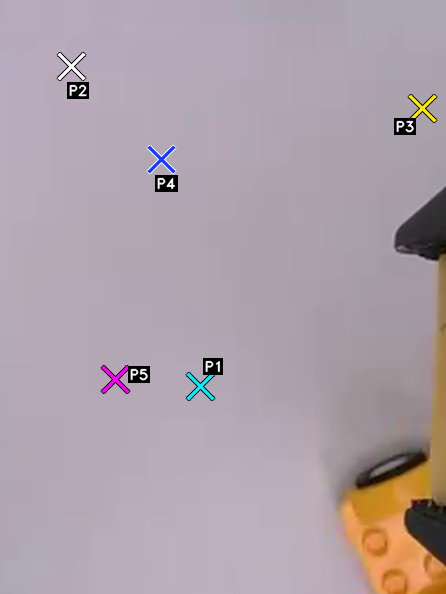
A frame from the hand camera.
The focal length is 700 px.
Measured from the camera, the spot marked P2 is 292 mm away.
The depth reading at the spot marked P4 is 282 mm.
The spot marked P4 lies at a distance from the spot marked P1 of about 91 mm.
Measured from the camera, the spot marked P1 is 268 mm away.
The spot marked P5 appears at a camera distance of 272 mm.
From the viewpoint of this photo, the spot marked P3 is 273 mm away.
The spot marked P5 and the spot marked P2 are 128 mm apart.
